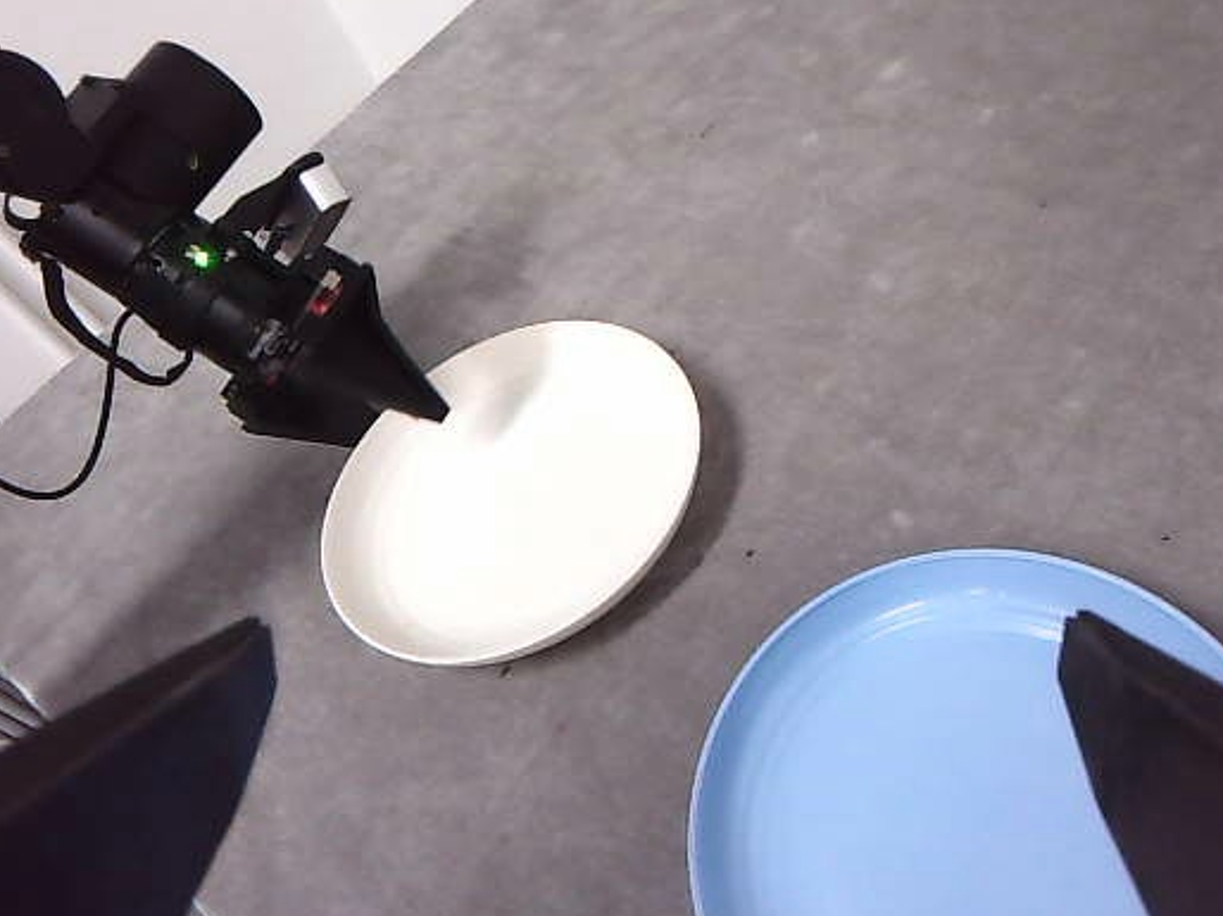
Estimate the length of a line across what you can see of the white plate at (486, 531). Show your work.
Physical size ≈ 19.8 cm
Edge pixels: (366, 642), (660, 347)
Size in the image = √((660 − 366)² + (642 − 347)²) = 416 px
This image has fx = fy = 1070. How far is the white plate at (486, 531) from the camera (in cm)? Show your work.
Distance from the camera = focal length × physical size / size in the image = 1070 × 19.8 / 416 = 50.9 cm
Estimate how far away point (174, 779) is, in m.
0.102
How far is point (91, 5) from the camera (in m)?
1.241
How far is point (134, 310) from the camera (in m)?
0.487
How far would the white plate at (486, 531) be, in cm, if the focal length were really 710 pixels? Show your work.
Distance from the camera = focal length × physical size / size in the image = 710 × 19.8 / 416 = 33.8 cm
